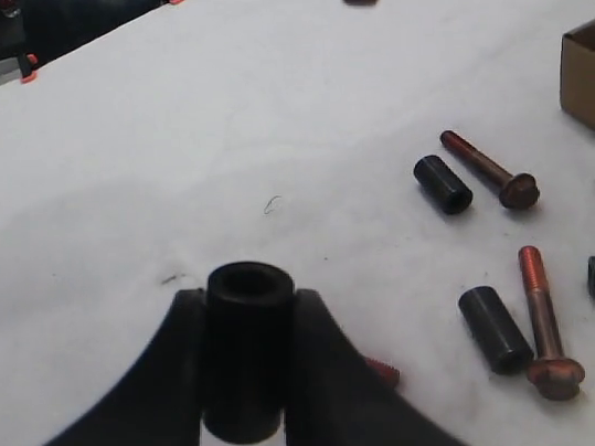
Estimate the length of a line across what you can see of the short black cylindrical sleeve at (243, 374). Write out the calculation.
Physical size ~ 3.5 cm
Edges: (237, 444), (253, 261)
Size in pixels = sqrt((253 - 237)**2 + (444 - 261)**2) = 184 px
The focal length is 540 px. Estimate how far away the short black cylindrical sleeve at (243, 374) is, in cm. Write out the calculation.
Distance from the camera = focal length * physical size / size in pixels = 540 * 3.5 / 184 = 10.3 cm
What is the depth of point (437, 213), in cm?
30.3
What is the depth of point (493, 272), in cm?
26.8
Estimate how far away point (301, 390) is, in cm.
8.7
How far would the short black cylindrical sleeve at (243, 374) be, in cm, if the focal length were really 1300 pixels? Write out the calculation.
Distance from the camera = focal length * physical size / size in pixels = 1300 * 3.5 / 184 = 24.7 cm
